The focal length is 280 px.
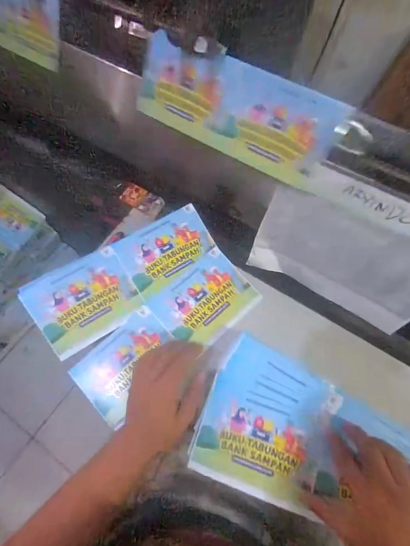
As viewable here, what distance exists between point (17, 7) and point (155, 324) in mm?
608

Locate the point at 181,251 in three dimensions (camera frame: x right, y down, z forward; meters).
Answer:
(-0.041, -0.032, 0.470)

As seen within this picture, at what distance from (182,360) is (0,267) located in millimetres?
746

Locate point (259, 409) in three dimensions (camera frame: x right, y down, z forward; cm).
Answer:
(7.1, 18.3, 36.1)

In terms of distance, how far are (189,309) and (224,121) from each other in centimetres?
28.9

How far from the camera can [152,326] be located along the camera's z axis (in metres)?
0.427

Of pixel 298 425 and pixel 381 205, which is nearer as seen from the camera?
pixel 298 425

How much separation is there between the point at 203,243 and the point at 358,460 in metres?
0.365

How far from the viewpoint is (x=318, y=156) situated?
42.0 centimetres

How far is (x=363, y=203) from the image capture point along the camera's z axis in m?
0.425

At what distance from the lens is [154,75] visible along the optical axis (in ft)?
1.535

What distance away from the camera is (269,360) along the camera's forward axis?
0.396 meters

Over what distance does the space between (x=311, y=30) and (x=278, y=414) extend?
86.8 cm

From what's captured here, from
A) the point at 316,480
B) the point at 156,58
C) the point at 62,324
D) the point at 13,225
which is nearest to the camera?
the point at 316,480

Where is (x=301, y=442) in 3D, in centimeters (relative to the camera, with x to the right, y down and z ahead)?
(12.4, 21.9, 34.8)

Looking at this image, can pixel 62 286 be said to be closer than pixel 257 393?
No

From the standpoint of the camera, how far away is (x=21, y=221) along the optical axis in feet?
2.815

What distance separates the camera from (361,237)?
1.485 feet

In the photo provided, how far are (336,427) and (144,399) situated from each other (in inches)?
9.97

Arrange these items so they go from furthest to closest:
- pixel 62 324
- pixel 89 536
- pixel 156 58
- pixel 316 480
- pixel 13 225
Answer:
pixel 13 225
pixel 156 58
pixel 62 324
pixel 316 480
pixel 89 536

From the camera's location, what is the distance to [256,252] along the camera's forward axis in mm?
543

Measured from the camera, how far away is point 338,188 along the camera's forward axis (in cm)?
42.8

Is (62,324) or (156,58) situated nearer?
(62,324)
